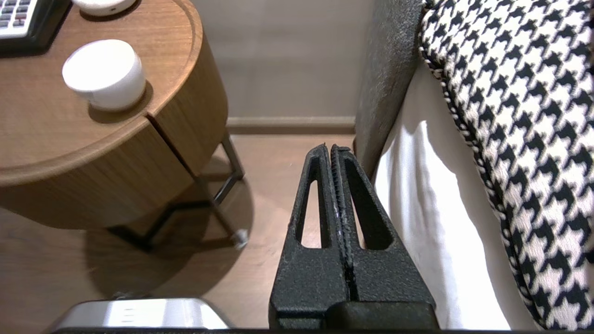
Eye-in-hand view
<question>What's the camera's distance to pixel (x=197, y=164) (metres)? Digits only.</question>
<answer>0.475</answer>
